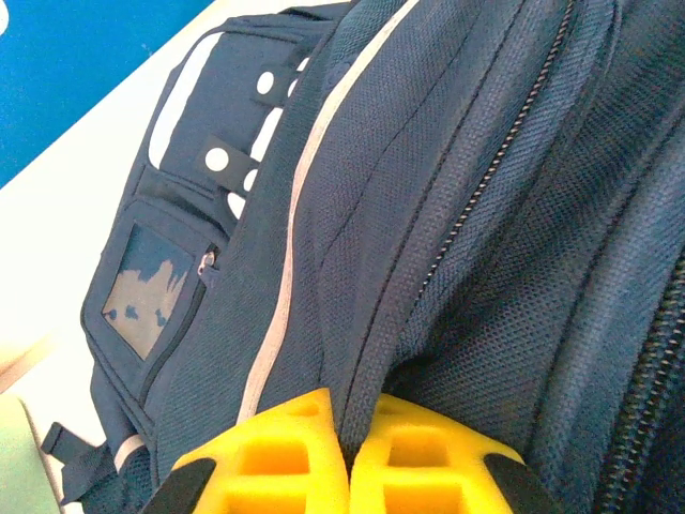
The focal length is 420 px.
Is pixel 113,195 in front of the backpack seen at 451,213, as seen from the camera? no
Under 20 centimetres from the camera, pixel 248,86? no
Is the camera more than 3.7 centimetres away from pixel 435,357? yes
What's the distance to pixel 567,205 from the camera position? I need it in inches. About 3.0 inches.
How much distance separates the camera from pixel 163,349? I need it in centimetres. Close to 29.2 centimetres.
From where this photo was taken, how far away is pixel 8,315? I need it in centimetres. The depth is 41.8 centimetres.
